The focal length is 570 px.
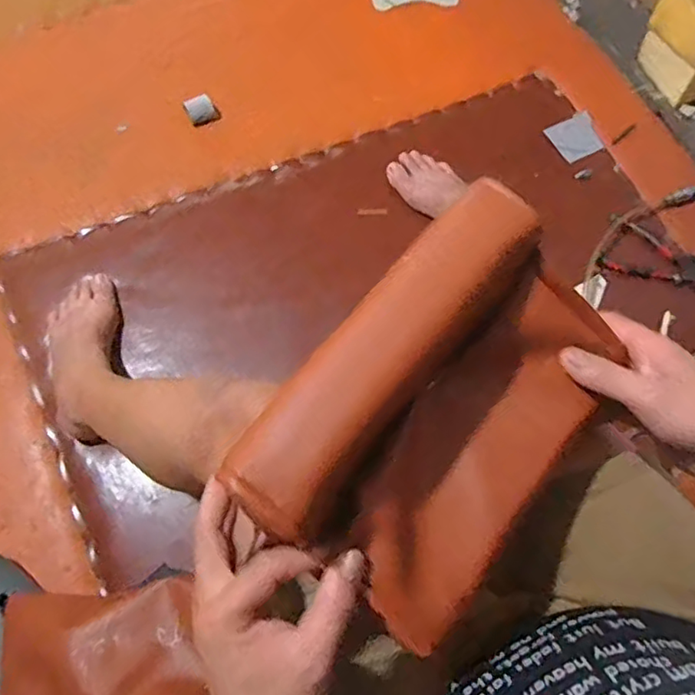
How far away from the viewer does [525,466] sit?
408mm

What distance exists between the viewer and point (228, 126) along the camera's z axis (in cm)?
98.9

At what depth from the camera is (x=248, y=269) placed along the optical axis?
2.852 ft

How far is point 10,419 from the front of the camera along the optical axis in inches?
31.40

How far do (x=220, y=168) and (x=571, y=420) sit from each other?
2.462ft

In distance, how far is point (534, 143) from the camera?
0.975 m

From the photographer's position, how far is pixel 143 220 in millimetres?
928

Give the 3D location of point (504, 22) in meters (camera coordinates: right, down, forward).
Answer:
(0.292, -0.606, 1.068)

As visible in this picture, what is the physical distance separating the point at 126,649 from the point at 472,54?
42.75 inches

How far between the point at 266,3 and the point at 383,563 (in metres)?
1.072

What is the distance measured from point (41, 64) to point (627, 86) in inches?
39.93

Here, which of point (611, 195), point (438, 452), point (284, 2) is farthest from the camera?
point (284, 2)

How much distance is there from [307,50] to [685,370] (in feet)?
3.072

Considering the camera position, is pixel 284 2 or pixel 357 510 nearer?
pixel 357 510

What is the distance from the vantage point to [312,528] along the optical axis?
324 mm

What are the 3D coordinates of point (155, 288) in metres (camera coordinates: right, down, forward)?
(-0.296, -0.091, 0.879)

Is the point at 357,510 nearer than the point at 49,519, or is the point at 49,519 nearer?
the point at 357,510

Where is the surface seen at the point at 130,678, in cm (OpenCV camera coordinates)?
(-22.4, 34.2, 59.2)

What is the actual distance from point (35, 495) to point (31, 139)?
1.942 ft

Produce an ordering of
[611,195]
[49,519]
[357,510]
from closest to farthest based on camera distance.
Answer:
1. [357,510]
2. [49,519]
3. [611,195]

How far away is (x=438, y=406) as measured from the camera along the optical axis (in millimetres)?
391

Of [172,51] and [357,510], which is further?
[172,51]

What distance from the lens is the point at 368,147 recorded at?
0.988m
